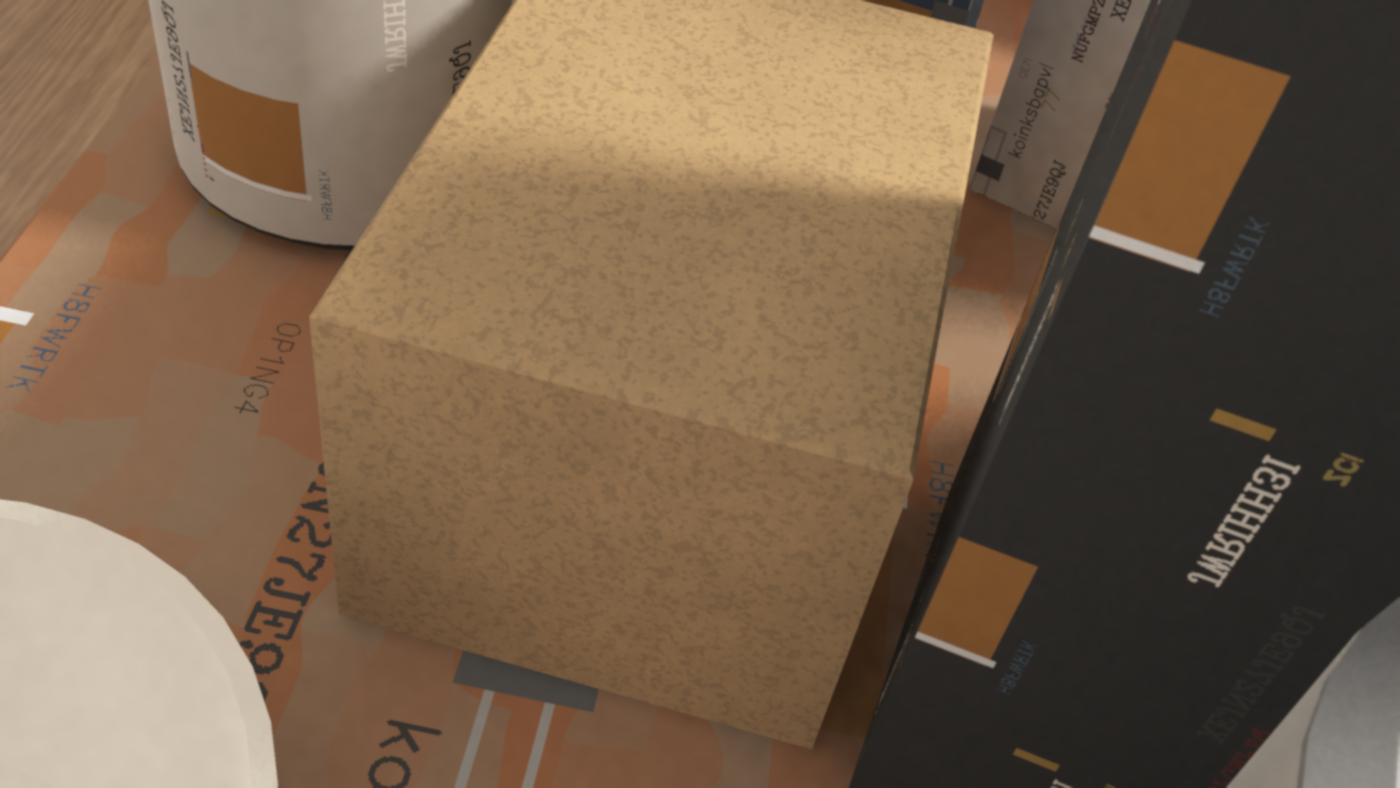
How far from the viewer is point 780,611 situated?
7.73 inches

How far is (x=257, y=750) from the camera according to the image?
6.81 inches

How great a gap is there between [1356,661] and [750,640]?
0.11 meters

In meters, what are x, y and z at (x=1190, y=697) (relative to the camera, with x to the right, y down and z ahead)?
(0.059, 0.036, 0.169)

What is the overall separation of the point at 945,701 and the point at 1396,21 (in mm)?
107

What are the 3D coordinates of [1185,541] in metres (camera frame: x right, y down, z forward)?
(0.052, 0.016, 0.153)

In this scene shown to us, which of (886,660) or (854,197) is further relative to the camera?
(886,660)

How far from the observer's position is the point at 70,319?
261mm

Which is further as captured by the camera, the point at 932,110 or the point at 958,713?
the point at 932,110

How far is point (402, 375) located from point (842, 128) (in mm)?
80

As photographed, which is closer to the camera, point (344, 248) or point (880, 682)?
point (880, 682)

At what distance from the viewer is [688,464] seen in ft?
0.59

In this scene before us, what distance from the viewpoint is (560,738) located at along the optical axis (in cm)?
21.6

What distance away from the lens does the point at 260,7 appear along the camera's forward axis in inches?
9.40

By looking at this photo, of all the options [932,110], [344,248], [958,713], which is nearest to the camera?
[958,713]

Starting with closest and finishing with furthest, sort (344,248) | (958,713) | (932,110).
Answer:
(958,713) < (932,110) < (344,248)

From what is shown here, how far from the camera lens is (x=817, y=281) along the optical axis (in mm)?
192

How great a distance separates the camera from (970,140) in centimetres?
22.0

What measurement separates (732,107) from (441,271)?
58 mm

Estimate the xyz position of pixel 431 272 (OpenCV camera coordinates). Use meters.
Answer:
(-0.035, -0.016, 0.184)

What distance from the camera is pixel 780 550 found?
0.613 feet

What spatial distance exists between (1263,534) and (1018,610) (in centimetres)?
3.2

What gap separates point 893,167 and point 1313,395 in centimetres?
9.0
